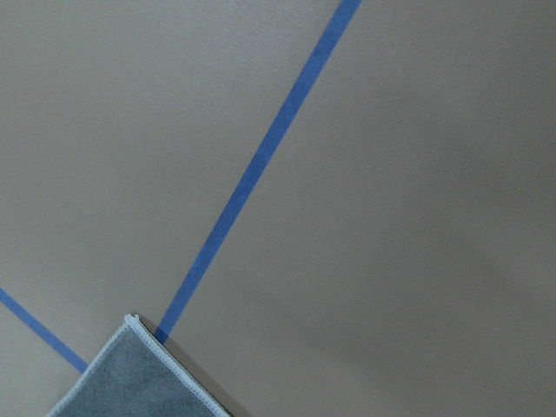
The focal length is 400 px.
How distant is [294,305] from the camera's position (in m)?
0.247

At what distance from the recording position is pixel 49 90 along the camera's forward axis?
29.0cm

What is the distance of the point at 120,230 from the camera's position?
282 mm

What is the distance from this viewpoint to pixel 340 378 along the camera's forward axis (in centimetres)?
24.2

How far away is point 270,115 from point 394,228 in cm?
9.8

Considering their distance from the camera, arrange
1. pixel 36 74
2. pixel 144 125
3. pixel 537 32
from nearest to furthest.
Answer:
pixel 537 32 < pixel 144 125 < pixel 36 74

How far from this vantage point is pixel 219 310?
0.264 metres

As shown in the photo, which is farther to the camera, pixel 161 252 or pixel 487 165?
pixel 161 252

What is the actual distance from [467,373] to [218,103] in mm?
213

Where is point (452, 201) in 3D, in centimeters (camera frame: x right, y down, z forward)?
(9.3, -0.3, 21.5)

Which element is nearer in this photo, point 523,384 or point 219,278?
point 523,384

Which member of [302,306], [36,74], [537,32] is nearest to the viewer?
[537,32]

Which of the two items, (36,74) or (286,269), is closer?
(286,269)

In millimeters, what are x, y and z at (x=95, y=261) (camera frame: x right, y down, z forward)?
(-133, 40, 292)

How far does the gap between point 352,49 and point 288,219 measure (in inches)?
4.08

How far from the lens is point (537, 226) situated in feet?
0.666

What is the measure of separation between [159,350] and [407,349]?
165 millimetres

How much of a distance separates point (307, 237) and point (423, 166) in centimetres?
7.7

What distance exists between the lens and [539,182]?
7.92 inches

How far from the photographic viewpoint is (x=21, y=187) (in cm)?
30.7

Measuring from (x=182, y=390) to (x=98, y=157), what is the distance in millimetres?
173

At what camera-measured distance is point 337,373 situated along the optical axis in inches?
9.55

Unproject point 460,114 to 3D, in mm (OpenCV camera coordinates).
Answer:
(95, -49, 209)
